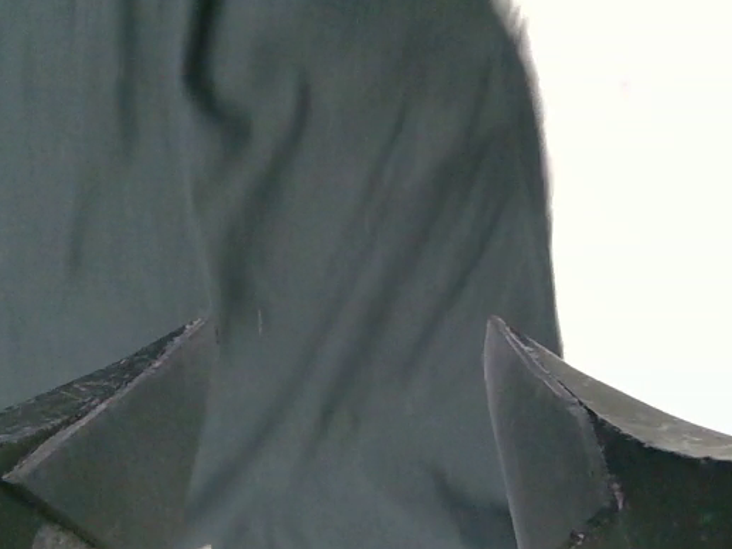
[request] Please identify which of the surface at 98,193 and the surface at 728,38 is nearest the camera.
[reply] the surface at 728,38
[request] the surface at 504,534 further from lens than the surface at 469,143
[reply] yep
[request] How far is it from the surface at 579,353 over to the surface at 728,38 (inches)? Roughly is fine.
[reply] around 5 inches
